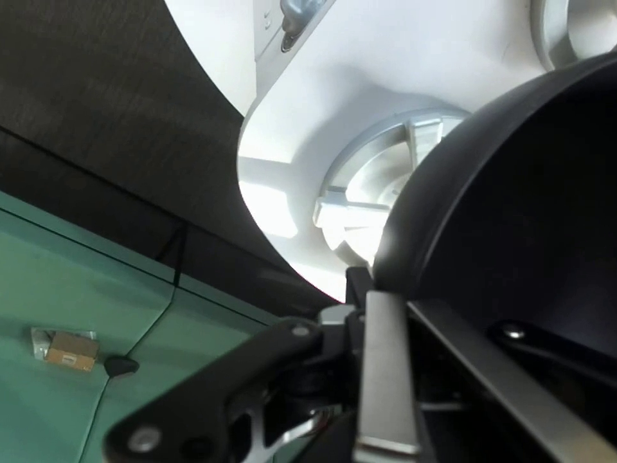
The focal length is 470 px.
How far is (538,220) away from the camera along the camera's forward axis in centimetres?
20.8

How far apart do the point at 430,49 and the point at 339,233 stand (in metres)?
0.12

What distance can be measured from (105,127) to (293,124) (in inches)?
56.97

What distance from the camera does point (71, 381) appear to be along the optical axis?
5.255 ft

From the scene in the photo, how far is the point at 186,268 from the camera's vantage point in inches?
69.43

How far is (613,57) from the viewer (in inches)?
5.48

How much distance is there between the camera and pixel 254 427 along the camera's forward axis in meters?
0.10

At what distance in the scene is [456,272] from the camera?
196 millimetres

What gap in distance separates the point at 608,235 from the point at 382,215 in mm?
124

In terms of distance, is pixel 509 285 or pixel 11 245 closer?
pixel 509 285

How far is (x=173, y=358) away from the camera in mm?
1660

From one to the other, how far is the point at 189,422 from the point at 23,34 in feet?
5.27

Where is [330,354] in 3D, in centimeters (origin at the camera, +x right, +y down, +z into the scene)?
(0.5, 3.1, 12.0)

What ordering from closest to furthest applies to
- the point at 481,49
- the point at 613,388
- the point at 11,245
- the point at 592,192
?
the point at 613,388, the point at 592,192, the point at 481,49, the point at 11,245

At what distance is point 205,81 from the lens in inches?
57.53

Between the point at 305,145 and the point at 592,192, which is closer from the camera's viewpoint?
the point at 592,192

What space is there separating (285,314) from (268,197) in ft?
6.15

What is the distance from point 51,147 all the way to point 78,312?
567mm

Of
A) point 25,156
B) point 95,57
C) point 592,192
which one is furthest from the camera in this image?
point 25,156

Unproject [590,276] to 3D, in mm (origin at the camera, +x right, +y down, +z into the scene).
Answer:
(126, 20, 216)

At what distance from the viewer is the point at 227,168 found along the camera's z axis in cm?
166.7

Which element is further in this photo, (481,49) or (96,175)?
(96,175)

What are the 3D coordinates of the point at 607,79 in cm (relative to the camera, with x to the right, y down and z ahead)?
(10.0, -5.1, 16.4)
